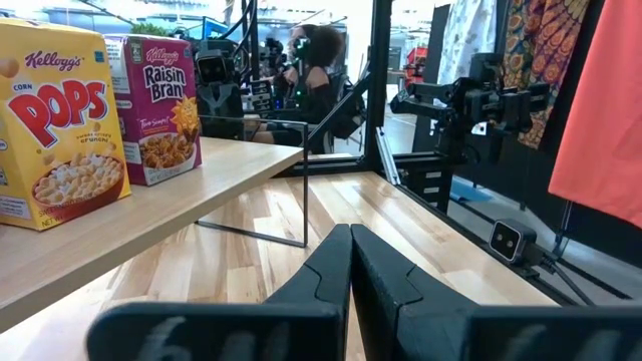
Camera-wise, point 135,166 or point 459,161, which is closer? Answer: Point 135,166
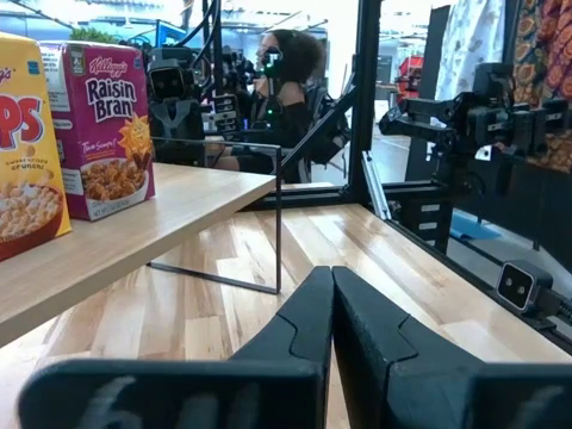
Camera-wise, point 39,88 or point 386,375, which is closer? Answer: Point 386,375
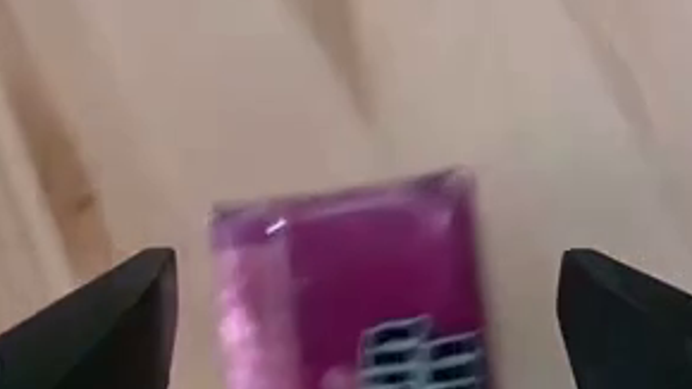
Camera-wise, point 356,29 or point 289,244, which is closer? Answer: Point 289,244
